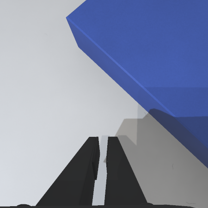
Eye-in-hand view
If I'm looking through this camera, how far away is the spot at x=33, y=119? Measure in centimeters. It's about 11.9 centimeters away.
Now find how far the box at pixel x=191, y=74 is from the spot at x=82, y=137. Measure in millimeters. The distance is about 80 millimeters.
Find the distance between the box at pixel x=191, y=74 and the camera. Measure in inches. Around 3.3 inches.
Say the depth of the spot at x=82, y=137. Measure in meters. The depth is 0.114 meters.
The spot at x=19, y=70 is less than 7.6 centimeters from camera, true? no
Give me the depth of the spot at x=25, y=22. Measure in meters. Looks like 0.133 meters.
